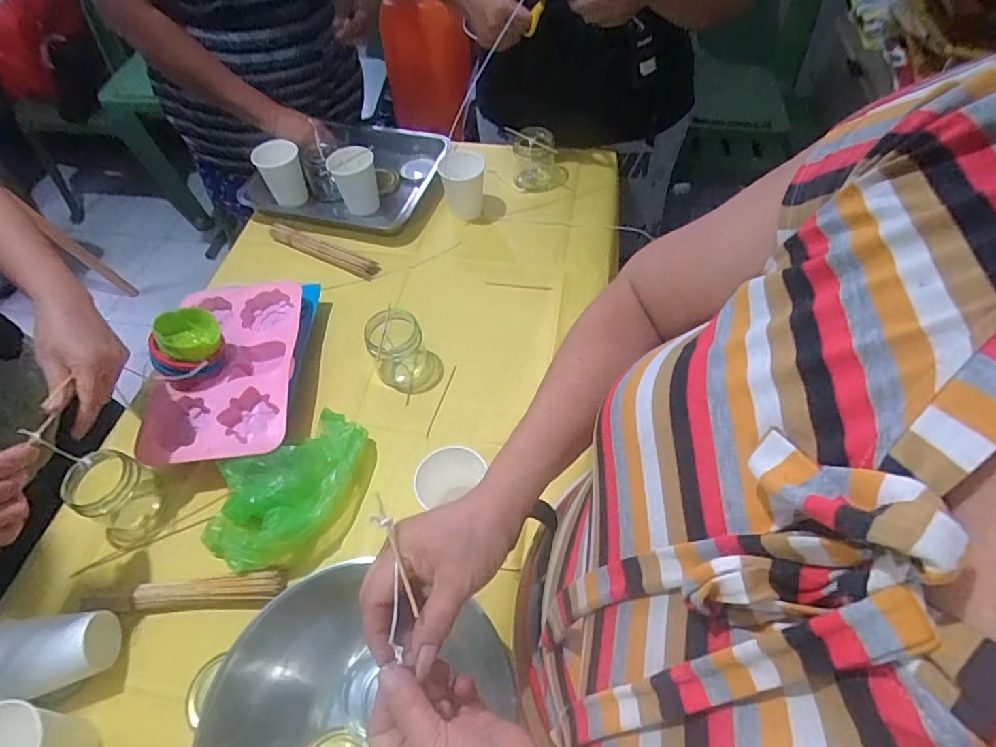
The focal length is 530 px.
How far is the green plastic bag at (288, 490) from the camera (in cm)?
59.1
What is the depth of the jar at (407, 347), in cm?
67.4
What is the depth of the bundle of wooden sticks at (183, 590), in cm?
54.1
